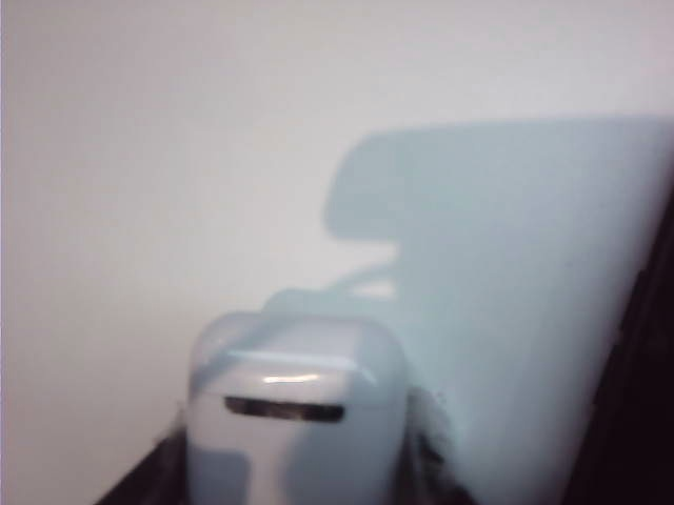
The case at (x=296, y=422) vs pixel (x=87, y=370): is the first one nearer the camera?
Yes.

I want to know how far pixel (x=335, y=280) is from the camera. Reply in plain English.
The depth is 11.8 centimetres.

Compute the depth of pixel (x=555, y=315) in camera coordinates. Reply in plain English.
I'd say 9.8 centimetres.

Tell me the distance from the viewpoint to pixel (x=223, y=229). Reply in plain English.
I'd say 13.3 centimetres.

